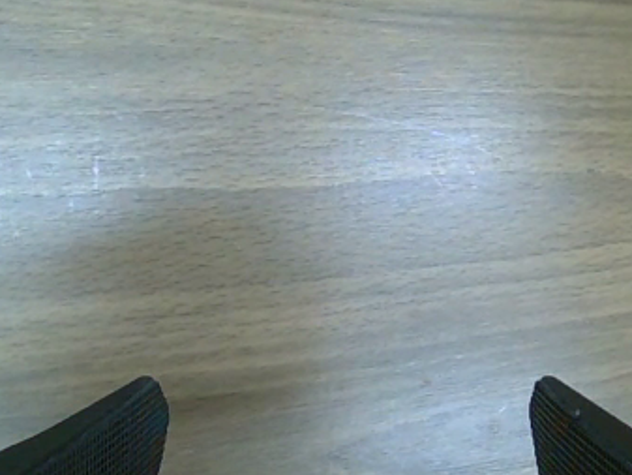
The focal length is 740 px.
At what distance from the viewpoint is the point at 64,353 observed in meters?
0.197

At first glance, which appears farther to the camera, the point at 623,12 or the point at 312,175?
the point at 623,12

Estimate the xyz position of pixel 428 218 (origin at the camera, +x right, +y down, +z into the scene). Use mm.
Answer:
(34, -5, 219)

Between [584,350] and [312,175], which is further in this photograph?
[584,350]

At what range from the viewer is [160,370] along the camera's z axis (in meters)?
0.202

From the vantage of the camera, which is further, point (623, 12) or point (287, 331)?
point (623, 12)

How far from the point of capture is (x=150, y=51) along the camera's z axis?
0.661ft

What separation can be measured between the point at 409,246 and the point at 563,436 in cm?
10.5

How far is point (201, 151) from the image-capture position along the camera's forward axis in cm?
20.5

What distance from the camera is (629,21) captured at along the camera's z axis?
0.767ft

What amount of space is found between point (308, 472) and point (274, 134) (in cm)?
9.8

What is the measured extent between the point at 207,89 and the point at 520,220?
0.101 m

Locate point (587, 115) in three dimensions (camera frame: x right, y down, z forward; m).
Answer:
(0.086, -0.039, 0.231)

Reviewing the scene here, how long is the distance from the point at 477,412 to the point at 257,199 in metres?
0.094

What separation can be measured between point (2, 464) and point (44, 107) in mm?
119

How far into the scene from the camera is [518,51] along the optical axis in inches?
8.85

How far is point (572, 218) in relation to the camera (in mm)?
230

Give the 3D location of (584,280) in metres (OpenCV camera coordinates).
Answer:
(0.087, 0.014, 0.231)

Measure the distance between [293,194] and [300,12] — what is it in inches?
1.97

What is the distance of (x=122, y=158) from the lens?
0.200 m

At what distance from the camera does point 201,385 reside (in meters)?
0.205
